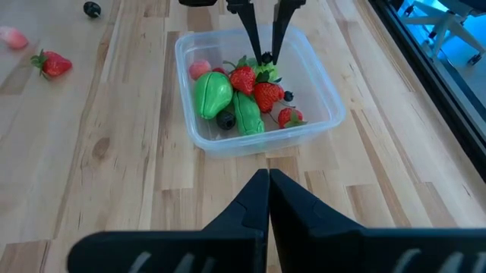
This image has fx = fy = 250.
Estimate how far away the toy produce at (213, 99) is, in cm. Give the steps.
Physical size ≈ 5.6 cm
Edge pixels: (213, 72), (213, 117)
Size in pixels = 117 − 72 = 45 px
Distance from the camera = focal length × physical size / size in pixels = 250 × 5.6 / 45 = 31.1 cm
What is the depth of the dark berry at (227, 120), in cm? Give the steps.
Physical size ≈ 2.5 cm
Edge pixels: (216, 116), (234, 124)
Size in pixels = √((234 − 216)² + (124 − 116)²) = 20 px
Distance from the camera = focal length × physical size / size in pixels = 250 × 2.5 / 20 = 31.2 cm
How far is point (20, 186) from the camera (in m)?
0.264
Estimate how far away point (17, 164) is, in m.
0.276
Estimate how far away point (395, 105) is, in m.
0.374
